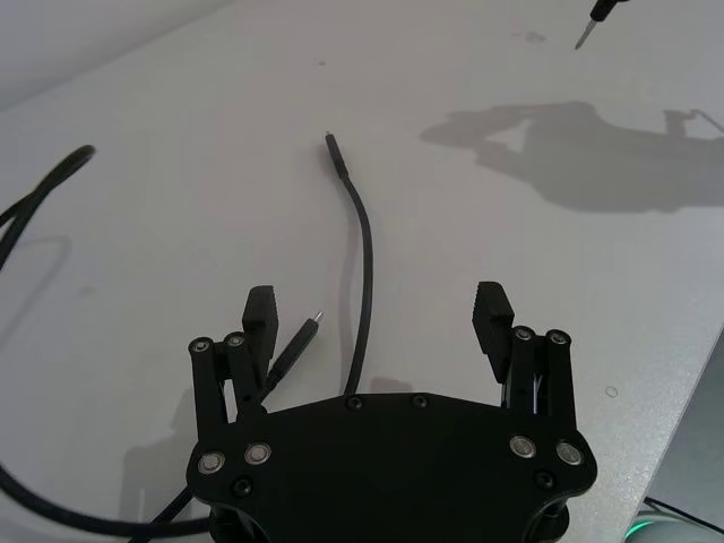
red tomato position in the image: not in view
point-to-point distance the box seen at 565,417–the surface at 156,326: box not visible
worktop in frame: yes
